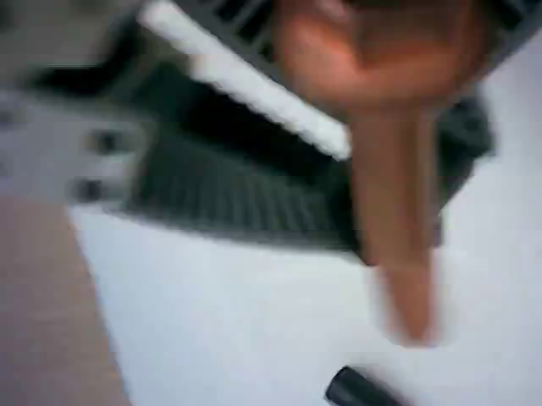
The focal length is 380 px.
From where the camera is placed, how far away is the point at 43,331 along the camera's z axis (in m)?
0.223

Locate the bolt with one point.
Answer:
[394,212]

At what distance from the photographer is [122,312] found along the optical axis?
9.80 inches

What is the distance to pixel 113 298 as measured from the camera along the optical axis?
0.248 meters

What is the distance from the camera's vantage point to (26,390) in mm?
208
